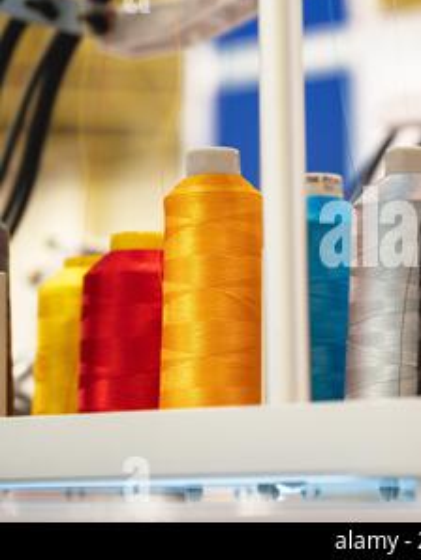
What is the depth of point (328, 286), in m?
1.468
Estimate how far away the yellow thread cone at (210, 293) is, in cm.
140.8
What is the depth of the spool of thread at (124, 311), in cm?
150.1
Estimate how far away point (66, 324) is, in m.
1.657
